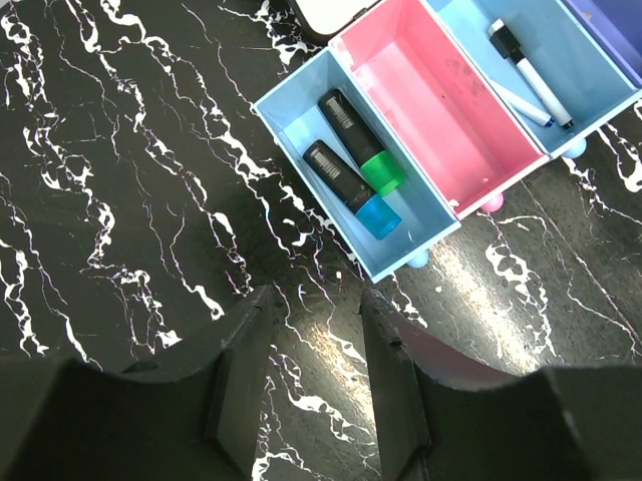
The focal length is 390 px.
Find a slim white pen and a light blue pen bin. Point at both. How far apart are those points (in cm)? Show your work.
Slim white pen: at (503, 37), depth ≈ 33.3 cm
Light blue pen bin: at (288, 110), depth ≈ 34.2 cm
Difference across the image ≈ 19.5 cm
Depth difference = 34.2 - 33.3 = 0.9 cm
Distance = sqrt(difference across the image^2 + depth difference^2) = sqrt(19.5^2 + 0.9^2) = 19.5 cm
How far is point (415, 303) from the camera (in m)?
0.352
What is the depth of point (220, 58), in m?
0.384
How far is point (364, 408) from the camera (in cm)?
35.5
